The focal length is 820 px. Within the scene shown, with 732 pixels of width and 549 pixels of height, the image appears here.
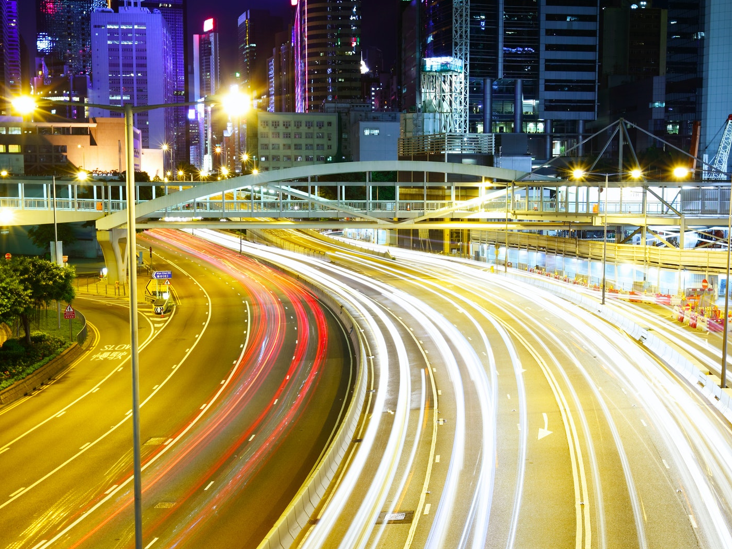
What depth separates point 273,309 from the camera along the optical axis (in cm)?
6271

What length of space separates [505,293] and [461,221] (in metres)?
11.5

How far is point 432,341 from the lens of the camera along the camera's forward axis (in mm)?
46377

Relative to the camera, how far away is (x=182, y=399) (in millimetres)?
37356

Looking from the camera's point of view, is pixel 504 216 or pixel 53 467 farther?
pixel 504 216

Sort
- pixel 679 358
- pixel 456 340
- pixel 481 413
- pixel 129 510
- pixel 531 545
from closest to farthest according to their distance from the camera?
pixel 531 545
pixel 129 510
pixel 481 413
pixel 679 358
pixel 456 340

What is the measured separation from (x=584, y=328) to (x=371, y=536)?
30.7 m

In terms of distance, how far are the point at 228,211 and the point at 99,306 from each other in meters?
14.8

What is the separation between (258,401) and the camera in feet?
119

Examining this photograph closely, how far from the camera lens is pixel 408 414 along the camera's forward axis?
3216 centimetres

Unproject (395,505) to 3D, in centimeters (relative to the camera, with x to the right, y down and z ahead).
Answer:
(83, 648, 2291)

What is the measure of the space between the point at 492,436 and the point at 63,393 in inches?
837

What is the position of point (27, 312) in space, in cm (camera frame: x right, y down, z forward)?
(-1863, 210, 4654)

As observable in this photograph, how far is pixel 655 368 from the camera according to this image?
38.4 metres

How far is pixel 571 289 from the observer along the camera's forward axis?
63415 millimetres

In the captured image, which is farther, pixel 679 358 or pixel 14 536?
pixel 679 358

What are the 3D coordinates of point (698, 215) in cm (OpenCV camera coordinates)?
(2750, -490, 6652)

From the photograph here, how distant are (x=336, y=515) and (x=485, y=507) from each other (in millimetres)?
4129

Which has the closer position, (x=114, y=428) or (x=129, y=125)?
(x=129, y=125)

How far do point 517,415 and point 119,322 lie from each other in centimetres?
3586

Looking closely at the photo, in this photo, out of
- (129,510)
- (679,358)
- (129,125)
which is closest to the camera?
(129,125)

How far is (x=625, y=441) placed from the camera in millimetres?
27751

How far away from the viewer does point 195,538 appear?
2181 cm
